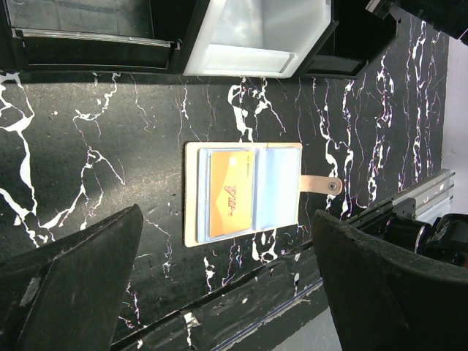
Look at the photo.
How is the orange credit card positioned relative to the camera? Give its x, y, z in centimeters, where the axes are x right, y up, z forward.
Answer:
(0.2, -1.7, 29.6)
